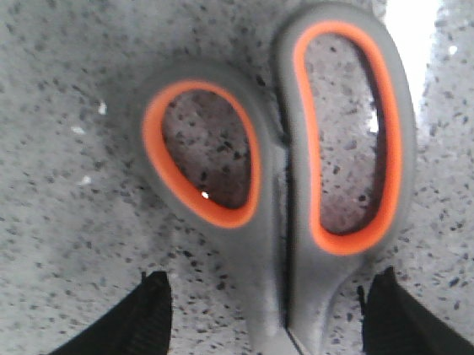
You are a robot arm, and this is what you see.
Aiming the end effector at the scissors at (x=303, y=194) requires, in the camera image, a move up.
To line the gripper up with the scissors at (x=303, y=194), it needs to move 10 millimeters to the right.
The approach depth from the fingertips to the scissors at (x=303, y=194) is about 11 millimeters.
